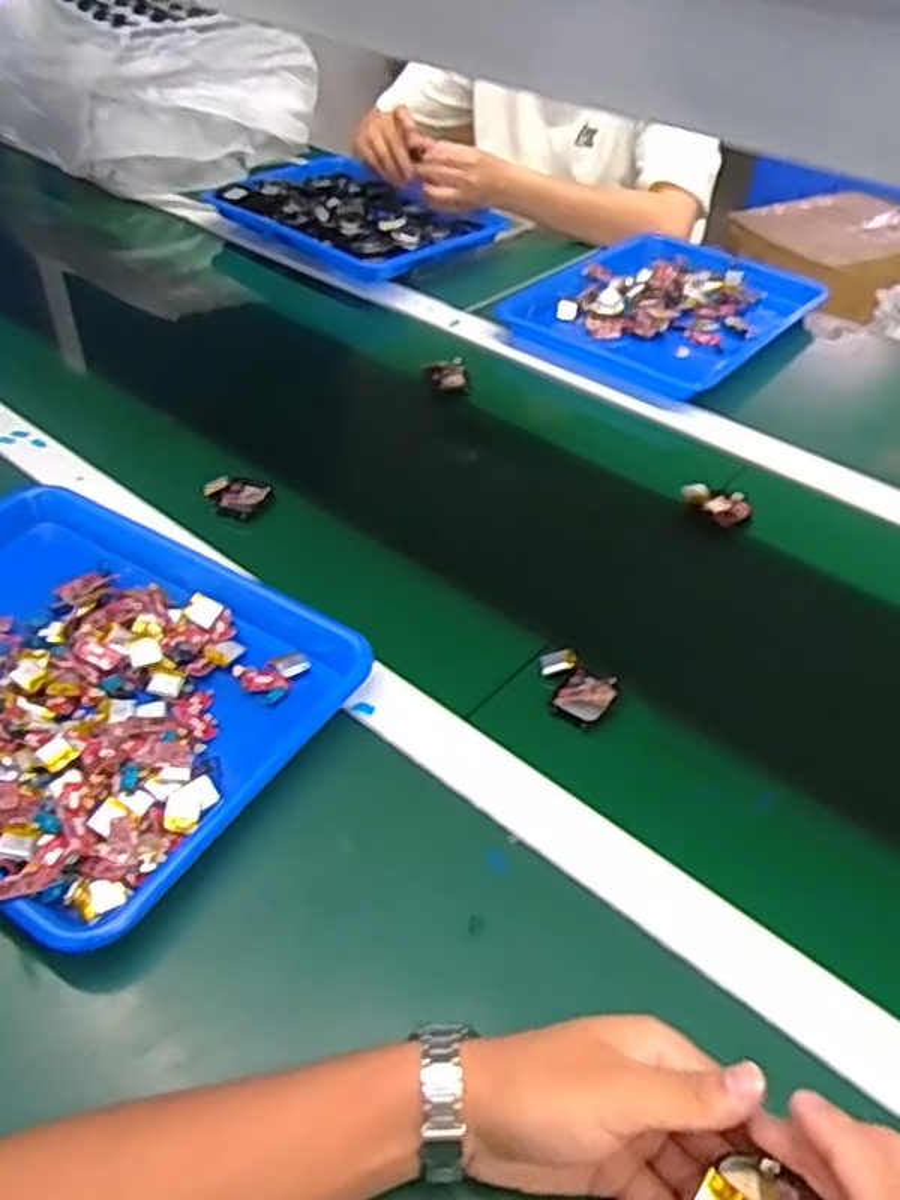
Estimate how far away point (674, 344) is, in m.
0.98
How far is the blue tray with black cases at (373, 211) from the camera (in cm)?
106.9
